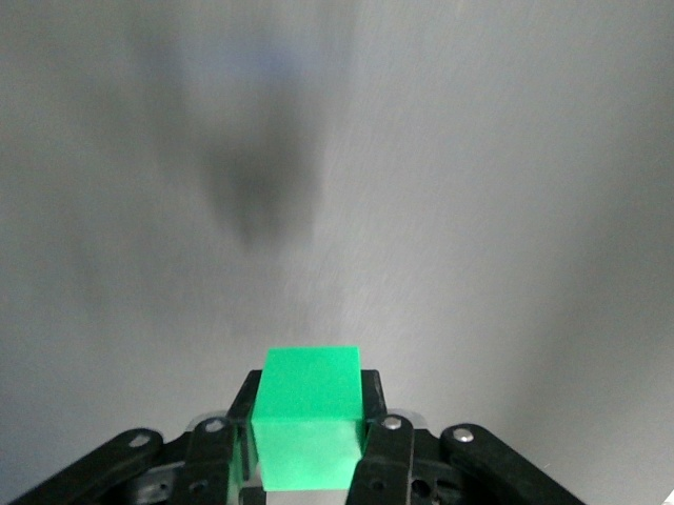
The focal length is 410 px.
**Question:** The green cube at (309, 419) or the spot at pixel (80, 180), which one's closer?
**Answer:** It looks like the green cube at (309, 419) is nearer.

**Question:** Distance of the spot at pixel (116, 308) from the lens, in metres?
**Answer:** Its depth is about 0.221 m.

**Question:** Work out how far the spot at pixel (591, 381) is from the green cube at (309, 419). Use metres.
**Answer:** The distance is about 0.261 m.

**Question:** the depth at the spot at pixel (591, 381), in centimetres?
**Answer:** Depth: 29.6 cm.

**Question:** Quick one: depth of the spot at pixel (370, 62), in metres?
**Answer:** Roughly 0.174 m from the viewpoint.

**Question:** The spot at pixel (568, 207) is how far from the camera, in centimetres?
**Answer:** The camera is 22.1 cm from the spot at pixel (568, 207).

